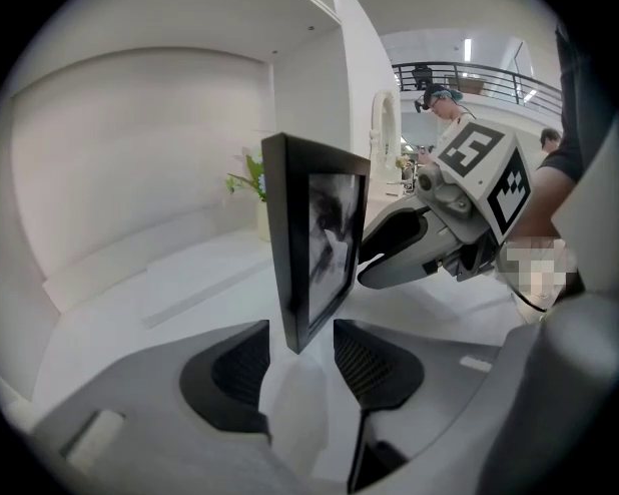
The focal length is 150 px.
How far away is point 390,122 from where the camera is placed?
1.097m

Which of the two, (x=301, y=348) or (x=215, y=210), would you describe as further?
(x=215, y=210)

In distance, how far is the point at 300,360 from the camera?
0.116 meters

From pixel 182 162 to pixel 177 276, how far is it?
25.3 cm

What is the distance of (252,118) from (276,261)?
1.519 feet

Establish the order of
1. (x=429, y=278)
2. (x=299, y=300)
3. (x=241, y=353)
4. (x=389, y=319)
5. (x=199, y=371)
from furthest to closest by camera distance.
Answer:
(x=429, y=278) → (x=389, y=319) → (x=299, y=300) → (x=241, y=353) → (x=199, y=371)

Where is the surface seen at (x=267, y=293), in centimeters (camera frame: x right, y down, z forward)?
(-5.6, 6.1, 19.3)

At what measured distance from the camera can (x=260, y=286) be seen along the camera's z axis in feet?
0.672

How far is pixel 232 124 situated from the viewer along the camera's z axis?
0.302 meters

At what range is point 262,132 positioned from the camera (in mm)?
370

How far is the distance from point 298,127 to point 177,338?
0.486m

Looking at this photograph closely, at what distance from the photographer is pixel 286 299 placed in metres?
0.098

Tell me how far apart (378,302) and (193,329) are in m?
0.224

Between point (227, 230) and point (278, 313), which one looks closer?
point (278, 313)

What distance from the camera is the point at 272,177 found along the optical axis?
68 mm

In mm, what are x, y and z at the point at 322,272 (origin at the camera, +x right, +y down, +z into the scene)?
(10, 20, 118)

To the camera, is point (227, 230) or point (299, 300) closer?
point (299, 300)

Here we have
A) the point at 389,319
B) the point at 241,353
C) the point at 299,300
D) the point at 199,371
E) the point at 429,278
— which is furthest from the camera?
the point at 429,278

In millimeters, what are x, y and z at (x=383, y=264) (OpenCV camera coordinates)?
(72, 16, 140)

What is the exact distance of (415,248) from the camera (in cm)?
12.4

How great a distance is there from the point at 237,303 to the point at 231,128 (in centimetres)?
41.5

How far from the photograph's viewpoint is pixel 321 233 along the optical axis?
0.105 m

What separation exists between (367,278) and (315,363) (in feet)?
0.318
